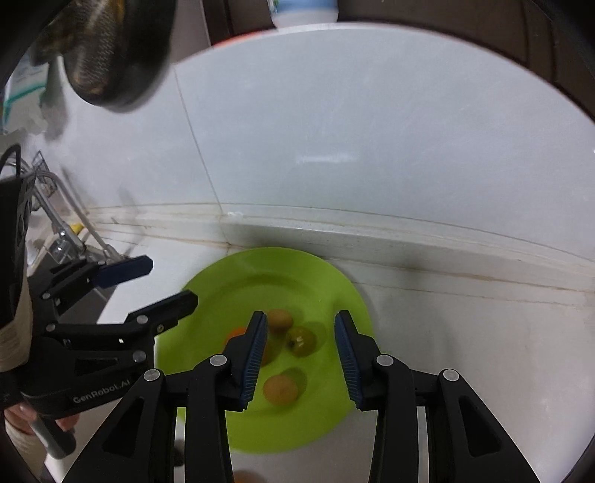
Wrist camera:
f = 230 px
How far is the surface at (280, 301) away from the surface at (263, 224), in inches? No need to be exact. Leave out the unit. 4
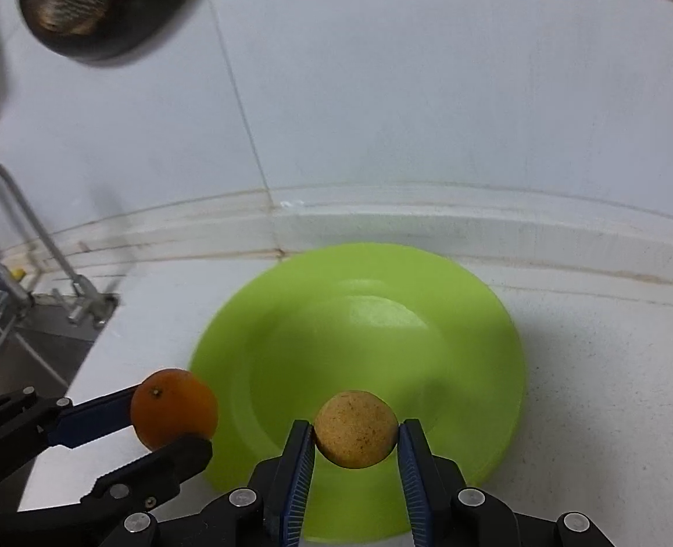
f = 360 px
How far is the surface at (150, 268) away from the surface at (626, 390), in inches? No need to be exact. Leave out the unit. 19
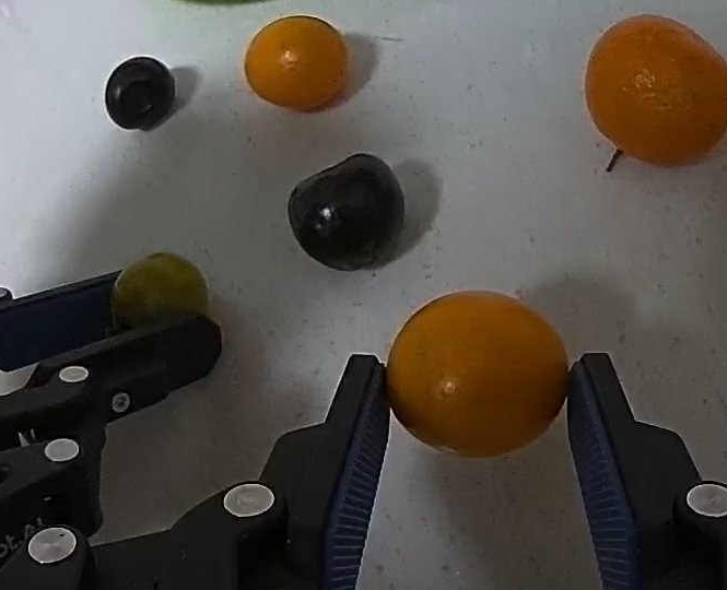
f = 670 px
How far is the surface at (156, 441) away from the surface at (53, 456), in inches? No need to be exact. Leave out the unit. 3
